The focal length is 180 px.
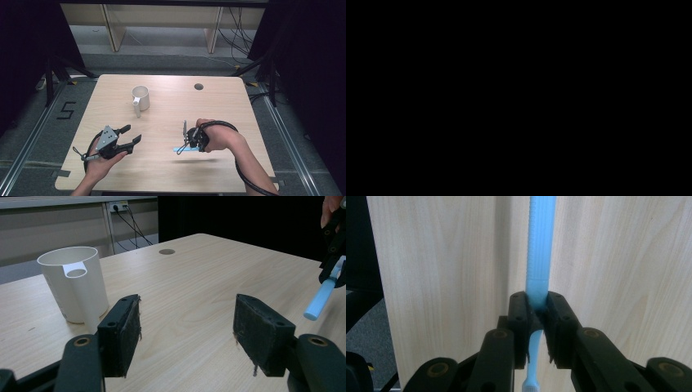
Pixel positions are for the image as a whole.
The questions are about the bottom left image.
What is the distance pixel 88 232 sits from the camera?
151.8 cm

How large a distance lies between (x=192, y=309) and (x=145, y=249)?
33.1cm

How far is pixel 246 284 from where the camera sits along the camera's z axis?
0.368m

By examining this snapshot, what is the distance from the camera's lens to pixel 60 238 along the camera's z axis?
140.7 centimetres

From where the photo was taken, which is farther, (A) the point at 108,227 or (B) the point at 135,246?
(B) the point at 135,246

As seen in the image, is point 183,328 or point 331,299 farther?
point 331,299

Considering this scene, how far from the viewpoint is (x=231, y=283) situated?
0.373 metres

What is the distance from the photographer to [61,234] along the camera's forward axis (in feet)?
4.578

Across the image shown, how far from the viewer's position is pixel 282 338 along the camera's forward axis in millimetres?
68

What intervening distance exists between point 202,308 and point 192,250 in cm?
29.2

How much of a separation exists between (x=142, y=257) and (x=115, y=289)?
0.174 m

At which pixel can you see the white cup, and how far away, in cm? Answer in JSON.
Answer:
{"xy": [73, 283], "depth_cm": 19.1}

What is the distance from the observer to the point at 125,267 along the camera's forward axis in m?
0.443

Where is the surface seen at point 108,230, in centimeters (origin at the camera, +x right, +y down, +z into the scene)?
(-58.5, -57.8, 161.0)

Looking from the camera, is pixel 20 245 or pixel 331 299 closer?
pixel 331 299

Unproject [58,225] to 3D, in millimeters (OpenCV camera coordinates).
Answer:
(-887, -534, 1358)

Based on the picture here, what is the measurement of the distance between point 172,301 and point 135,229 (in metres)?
1.591

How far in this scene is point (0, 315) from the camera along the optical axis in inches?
11.43
